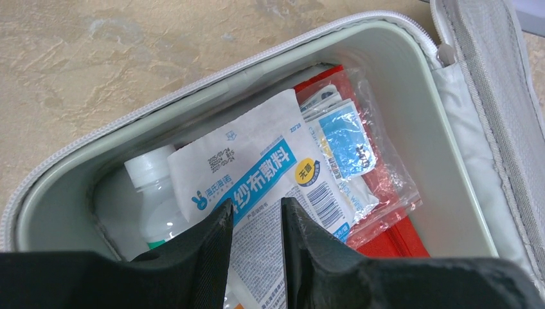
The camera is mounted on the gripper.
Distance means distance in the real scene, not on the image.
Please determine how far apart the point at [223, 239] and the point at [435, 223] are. 18.7 centimeters
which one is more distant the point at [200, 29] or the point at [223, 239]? the point at [200, 29]
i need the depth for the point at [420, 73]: 16.5 centimeters
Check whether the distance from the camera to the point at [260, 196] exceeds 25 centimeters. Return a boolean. false
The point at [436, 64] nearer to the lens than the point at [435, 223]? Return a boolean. true
